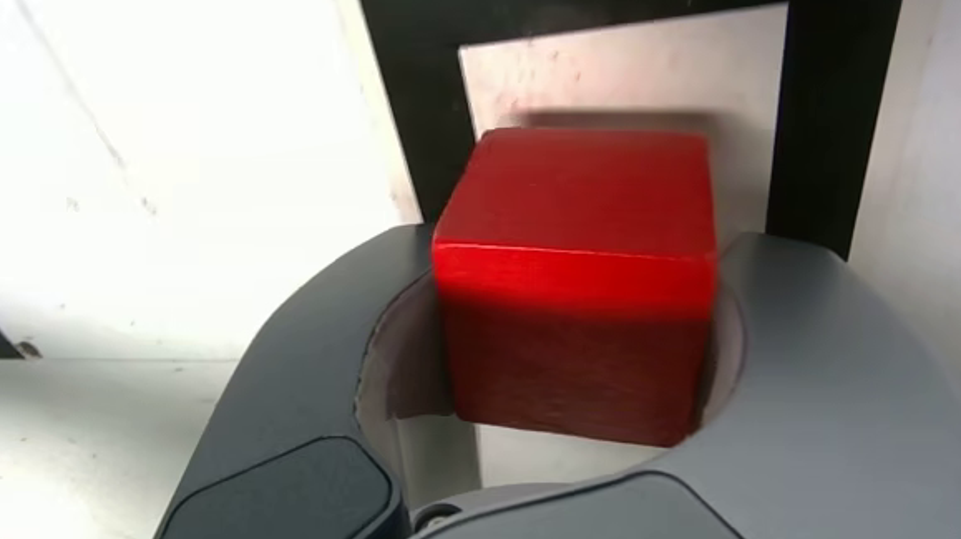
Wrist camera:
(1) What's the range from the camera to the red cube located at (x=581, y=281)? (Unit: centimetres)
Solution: Approximately 9.2 centimetres.
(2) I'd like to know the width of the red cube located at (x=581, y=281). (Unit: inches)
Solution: Something like 1.6 inches.
